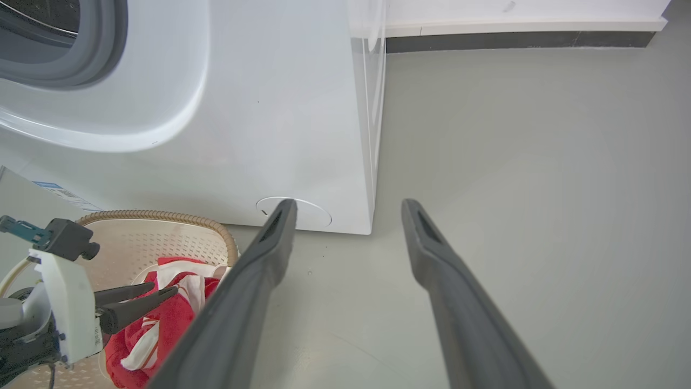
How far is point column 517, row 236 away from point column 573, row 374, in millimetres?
194 millimetres
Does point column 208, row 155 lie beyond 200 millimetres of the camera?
yes
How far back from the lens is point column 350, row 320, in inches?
15.6 inches
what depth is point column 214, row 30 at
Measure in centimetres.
17.6 centimetres
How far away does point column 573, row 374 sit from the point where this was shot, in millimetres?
319 millimetres
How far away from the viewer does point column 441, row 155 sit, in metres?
0.543 metres
